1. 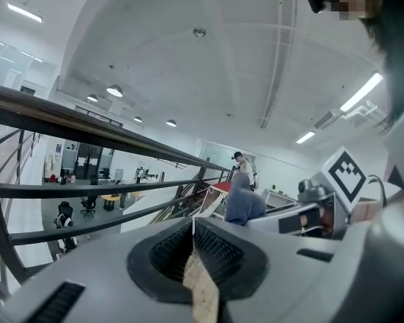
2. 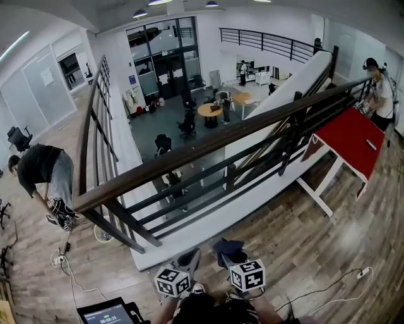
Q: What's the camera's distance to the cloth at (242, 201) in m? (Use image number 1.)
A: 0.14 meters
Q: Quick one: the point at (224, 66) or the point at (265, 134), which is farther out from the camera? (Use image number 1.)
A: the point at (265, 134)
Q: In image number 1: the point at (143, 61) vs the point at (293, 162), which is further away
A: the point at (293, 162)
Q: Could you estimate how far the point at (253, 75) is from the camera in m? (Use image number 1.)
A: 2.58 meters
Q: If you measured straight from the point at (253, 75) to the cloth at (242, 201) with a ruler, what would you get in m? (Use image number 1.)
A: 3.70 meters
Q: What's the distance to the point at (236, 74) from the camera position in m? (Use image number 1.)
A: 2.71 meters
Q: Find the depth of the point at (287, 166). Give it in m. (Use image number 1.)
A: 4.94 meters
